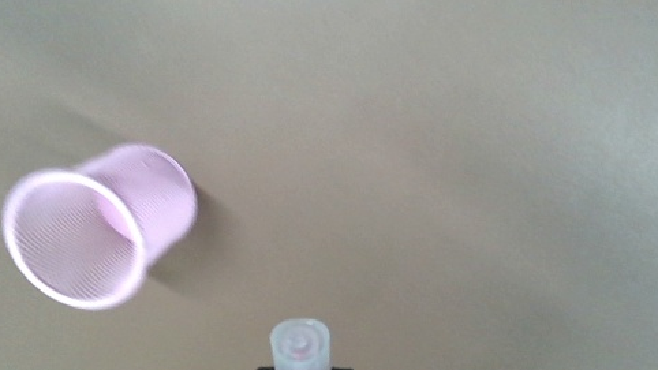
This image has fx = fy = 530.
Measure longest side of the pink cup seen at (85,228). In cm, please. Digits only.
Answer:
12.7
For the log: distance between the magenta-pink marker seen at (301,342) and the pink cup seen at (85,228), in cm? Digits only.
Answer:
31.4
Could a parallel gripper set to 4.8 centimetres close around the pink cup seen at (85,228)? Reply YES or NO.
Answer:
NO
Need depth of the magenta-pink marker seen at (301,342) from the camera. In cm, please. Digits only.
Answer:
13.5
